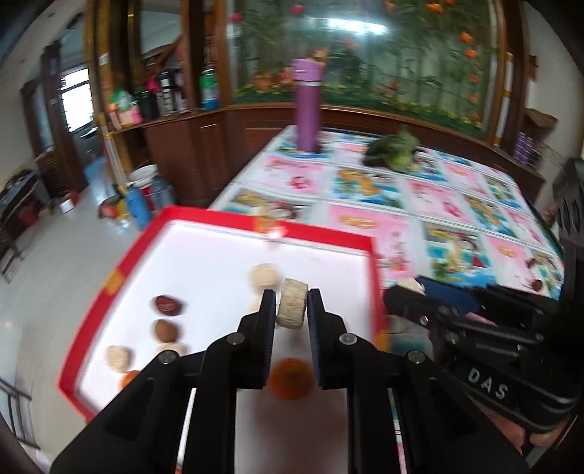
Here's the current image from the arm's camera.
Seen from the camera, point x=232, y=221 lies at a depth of 10.2 inches.
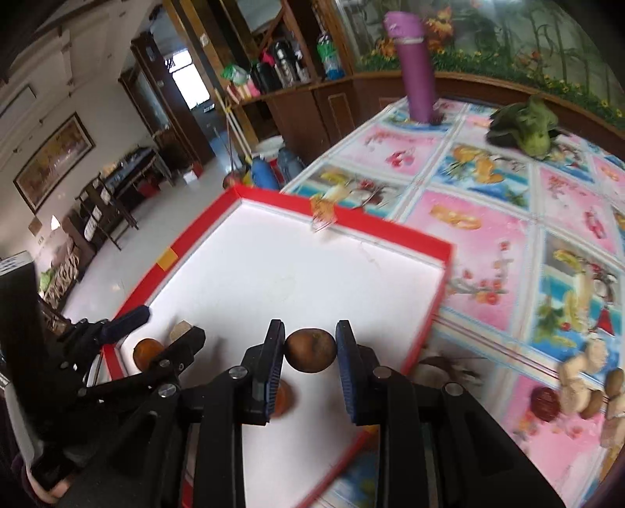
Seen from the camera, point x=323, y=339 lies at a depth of 4.5 inches.
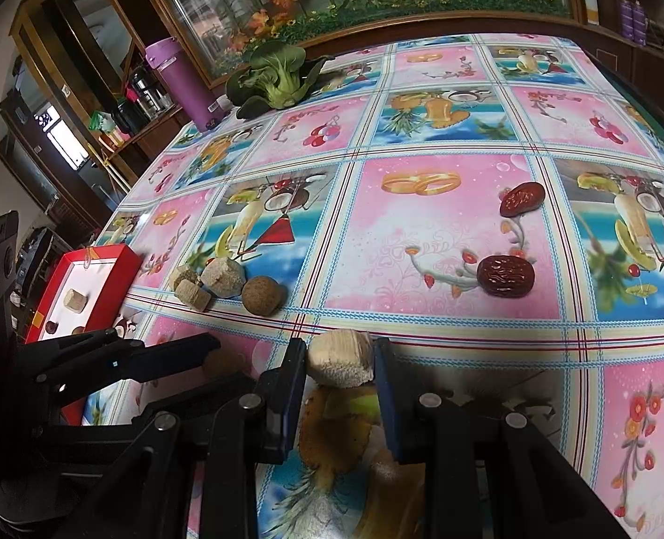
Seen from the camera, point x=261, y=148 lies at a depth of 12.0 inches.
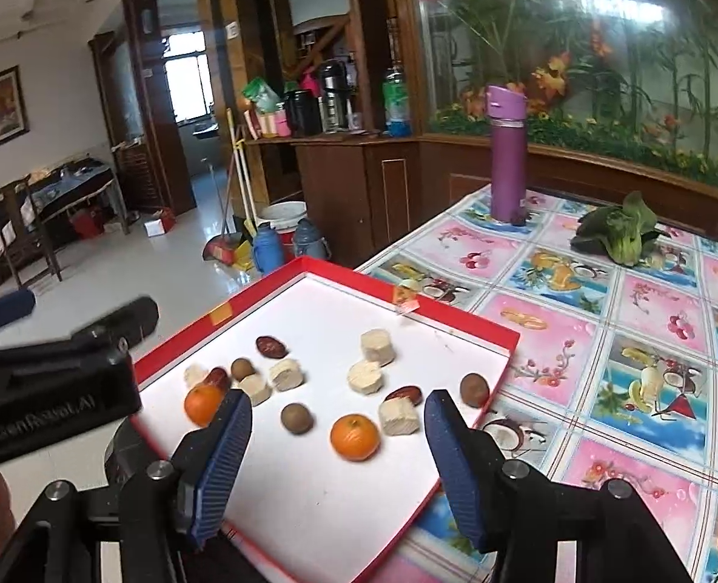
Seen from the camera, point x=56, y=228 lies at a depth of 112.6 inches.
